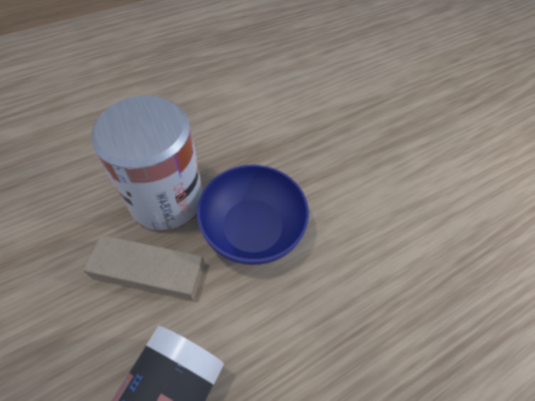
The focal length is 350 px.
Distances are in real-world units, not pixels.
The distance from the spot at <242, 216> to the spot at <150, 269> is 10.0 centimeters.
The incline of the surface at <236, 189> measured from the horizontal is 46 deg.
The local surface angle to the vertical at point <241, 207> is 90 deg.
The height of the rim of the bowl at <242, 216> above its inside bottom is 3.1 centimeters.
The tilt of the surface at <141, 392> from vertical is 75 deg.
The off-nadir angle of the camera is 32 deg.
